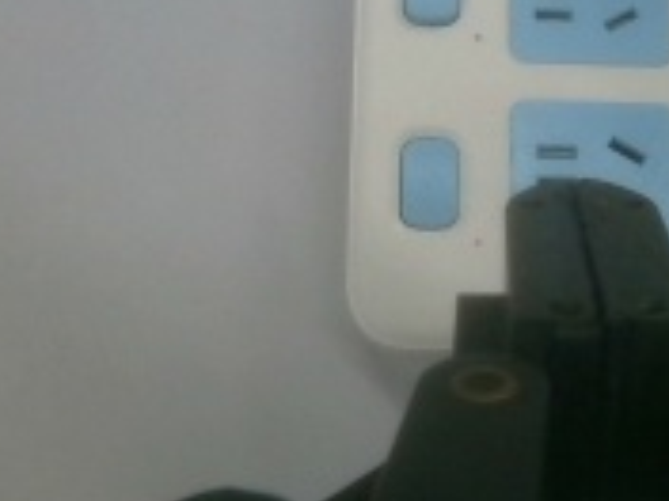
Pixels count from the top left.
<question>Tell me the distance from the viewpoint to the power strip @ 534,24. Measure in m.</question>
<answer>0.164</answer>
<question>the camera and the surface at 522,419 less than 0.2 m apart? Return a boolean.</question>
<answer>true</answer>
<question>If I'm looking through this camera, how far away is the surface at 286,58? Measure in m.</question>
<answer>0.199</answer>
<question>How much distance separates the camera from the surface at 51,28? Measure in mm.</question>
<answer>206</answer>
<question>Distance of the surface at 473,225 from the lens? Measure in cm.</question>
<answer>15.9</answer>
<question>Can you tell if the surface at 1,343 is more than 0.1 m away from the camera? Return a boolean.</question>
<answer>true</answer>
